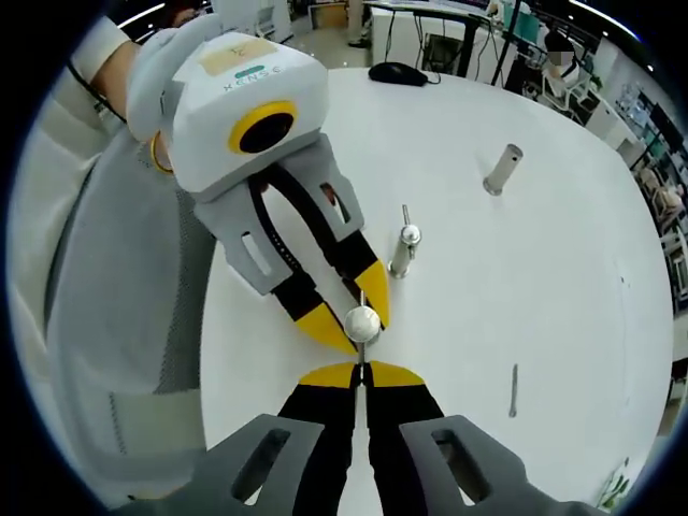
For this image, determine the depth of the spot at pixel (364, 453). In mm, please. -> 137 mm.
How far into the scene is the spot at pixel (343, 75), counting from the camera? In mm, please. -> 340 mm.
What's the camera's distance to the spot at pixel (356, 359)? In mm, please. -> 168 mm.
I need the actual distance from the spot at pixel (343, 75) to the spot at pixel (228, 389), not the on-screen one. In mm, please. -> 526 mm.
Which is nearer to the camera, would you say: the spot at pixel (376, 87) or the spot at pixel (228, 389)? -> The spot at pixel (228, 389).
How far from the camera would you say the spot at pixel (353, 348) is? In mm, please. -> 136 mm.
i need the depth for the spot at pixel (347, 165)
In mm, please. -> 240 mm.
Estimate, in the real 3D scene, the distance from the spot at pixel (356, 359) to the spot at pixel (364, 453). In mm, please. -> 85 mm.
